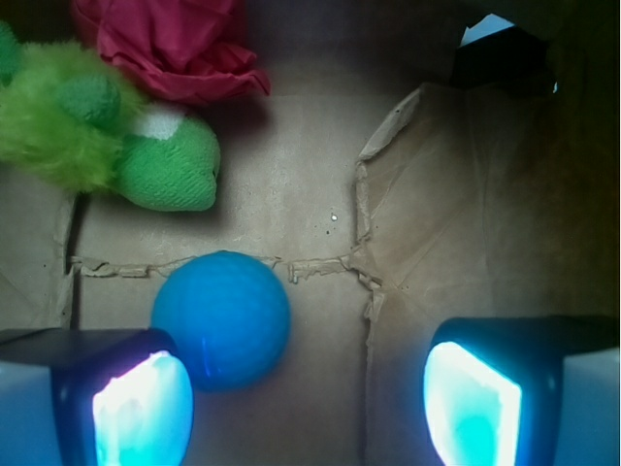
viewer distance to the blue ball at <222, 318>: 8.5 cm
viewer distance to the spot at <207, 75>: 8.5 cm
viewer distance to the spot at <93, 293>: 10.8 cm
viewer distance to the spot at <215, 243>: 11.6 cm
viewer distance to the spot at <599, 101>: 7.4 cm
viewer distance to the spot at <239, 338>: 8.5 cm
